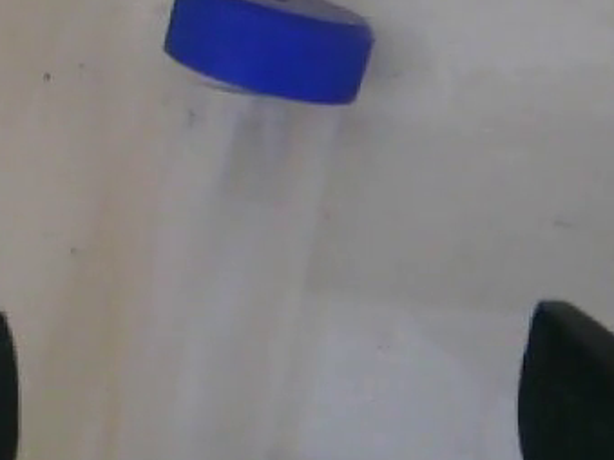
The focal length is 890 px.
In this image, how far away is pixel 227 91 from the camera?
173 mm

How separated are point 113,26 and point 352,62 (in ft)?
0.15

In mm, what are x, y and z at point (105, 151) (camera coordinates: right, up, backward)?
(-39, 15, -169)

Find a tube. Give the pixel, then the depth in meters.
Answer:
(238, 335), 0.183 meters

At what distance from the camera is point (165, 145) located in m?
0.17

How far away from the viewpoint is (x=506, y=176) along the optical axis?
16.6 cm

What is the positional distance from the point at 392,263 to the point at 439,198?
1.6 centimetres

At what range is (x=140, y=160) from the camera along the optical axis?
173mm

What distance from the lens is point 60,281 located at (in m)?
0.16

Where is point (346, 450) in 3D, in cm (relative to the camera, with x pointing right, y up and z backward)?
(0.8, -4.3, -18.3)

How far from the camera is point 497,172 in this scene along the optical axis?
0.17 m

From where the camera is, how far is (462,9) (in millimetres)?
163

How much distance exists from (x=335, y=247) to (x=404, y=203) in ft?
0.05

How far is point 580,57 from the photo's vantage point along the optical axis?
15.9 cm
